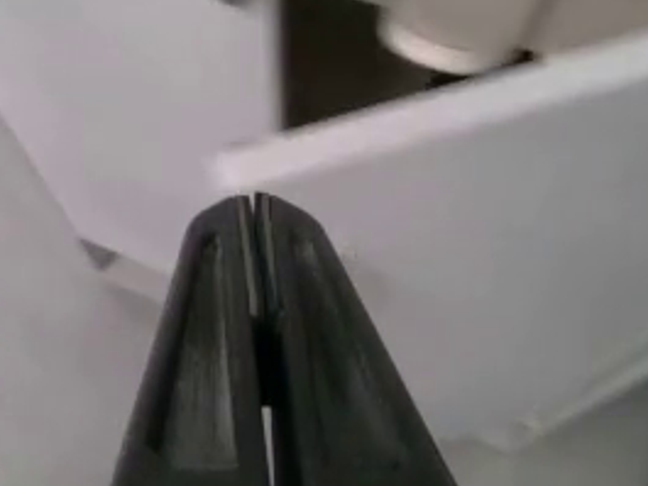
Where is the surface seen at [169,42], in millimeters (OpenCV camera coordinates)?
(-93, -121, 478)

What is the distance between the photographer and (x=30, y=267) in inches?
42.48

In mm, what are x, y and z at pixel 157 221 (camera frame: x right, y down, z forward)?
(-163, -22, 770)

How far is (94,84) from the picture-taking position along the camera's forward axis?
1.829 feet

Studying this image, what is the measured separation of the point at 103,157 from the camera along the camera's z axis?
672 mm

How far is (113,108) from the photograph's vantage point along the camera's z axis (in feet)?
1.914

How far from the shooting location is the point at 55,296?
1.065 meters

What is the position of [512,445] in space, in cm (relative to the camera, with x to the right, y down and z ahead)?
(22.3, 24.6, 100.9)

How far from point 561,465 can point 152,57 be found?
755 mm

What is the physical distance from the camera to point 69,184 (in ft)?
2.526

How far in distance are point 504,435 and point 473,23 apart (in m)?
0.645

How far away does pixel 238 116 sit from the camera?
1.737ft

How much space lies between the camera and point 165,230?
0.787 m

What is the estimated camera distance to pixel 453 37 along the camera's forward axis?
18.35 inches
